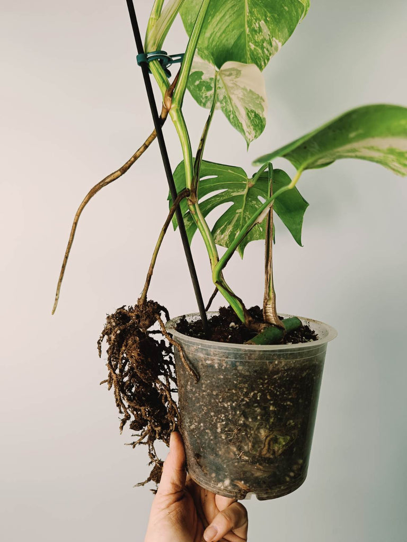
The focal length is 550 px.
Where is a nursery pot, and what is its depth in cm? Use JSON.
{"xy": [249, 412], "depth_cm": 44.1}
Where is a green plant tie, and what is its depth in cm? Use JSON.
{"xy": [161, 59], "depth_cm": 46.9}
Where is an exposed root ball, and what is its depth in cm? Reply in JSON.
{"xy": [141, 376], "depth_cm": 49.4}
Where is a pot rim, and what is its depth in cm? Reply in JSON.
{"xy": [230, 346], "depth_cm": 43.4}
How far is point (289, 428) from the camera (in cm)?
45.3
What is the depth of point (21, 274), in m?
0.66
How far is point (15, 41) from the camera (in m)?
0.63
